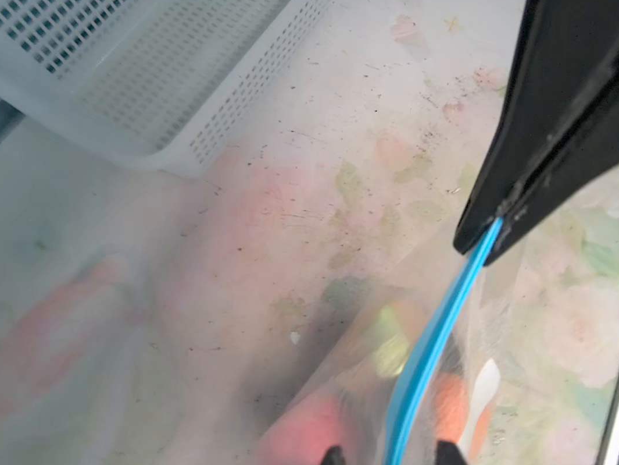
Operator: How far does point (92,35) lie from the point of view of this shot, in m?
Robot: 0.518 m
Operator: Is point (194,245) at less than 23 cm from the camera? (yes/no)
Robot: no
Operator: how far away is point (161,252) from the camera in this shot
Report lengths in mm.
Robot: 451 mm
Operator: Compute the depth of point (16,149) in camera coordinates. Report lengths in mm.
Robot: 518 mm
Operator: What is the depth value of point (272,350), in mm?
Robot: 400 mm
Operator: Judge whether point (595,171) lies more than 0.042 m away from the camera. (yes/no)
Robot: yes
